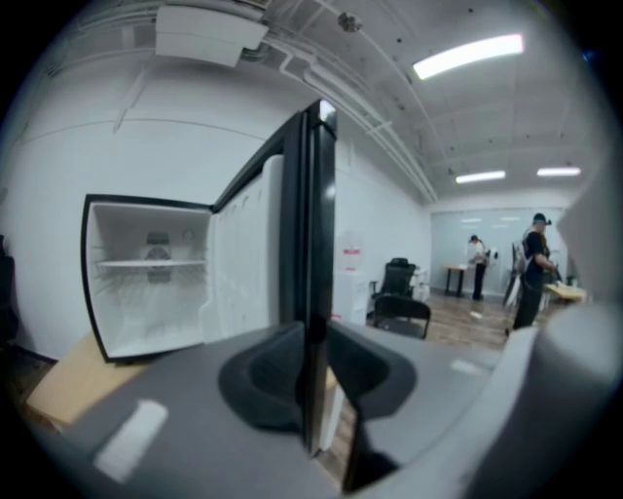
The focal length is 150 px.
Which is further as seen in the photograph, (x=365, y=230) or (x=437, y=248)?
(x=437, y=248)

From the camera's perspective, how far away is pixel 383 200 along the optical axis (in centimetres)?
248.1

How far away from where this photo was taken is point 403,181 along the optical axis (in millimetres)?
3230

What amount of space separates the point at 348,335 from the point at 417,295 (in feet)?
9.796

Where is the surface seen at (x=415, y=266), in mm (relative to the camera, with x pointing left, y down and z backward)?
(-1707, 278, -2148)

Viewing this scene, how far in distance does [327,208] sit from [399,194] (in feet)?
12.170

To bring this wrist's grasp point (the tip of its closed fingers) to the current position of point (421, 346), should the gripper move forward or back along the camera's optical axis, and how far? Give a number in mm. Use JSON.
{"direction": "back", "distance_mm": 56}

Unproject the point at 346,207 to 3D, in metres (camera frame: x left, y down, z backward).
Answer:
(-0.441, -0.565, -1.868)

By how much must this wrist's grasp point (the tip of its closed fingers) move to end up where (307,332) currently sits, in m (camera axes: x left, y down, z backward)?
(0.013, 0.015, -0.001)

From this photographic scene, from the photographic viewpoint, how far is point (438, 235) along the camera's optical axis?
11.890 feet

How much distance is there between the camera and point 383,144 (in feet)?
6.162

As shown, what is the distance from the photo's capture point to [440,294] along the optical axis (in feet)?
9.947

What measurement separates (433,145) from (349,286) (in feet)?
13.330

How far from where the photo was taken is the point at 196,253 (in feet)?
1.680

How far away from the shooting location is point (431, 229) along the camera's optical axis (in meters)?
3.809

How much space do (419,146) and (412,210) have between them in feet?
5.381

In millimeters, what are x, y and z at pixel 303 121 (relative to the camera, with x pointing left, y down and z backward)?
(9, -120, -111)

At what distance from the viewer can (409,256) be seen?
324.8 centimetres

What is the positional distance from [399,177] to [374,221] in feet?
6.195

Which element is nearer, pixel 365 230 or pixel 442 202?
pixel 365 230

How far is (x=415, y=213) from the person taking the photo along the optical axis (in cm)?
364.4

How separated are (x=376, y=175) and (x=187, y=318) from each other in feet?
9.895

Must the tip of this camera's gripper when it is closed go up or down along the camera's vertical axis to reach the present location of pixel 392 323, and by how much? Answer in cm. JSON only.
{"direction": "down", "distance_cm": 65.4}

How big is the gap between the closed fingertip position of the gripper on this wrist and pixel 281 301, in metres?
0.038

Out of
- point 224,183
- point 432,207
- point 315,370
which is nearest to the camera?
point 315,370

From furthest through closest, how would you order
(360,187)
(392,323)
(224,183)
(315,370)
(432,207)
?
1. (432,207)
2. (360,187)
3. (392,323)
4. (224,183)
5. (315,370)

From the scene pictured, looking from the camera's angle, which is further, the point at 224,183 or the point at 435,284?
the point at 435,284
